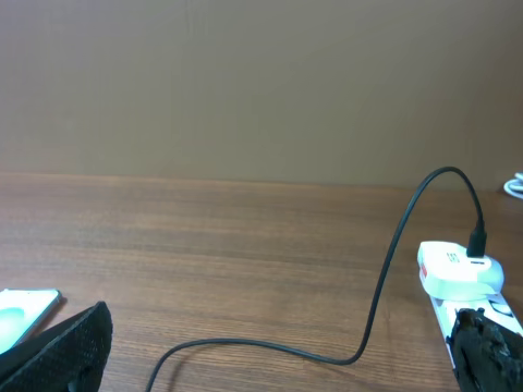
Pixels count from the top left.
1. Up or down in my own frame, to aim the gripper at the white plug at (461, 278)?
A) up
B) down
B) down
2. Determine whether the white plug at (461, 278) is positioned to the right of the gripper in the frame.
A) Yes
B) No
A) Yes
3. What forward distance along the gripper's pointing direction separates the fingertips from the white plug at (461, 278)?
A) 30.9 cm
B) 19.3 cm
B) 19.3 cm
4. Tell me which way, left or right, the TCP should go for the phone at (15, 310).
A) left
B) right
A) left
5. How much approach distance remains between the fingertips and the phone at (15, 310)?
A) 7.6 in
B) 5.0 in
A) 7.6 in
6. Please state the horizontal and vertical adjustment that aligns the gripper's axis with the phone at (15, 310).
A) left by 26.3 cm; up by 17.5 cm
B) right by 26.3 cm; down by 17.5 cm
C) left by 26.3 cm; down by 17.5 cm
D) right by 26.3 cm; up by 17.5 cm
C) left by 26.3 cm; down by 17.5 cm
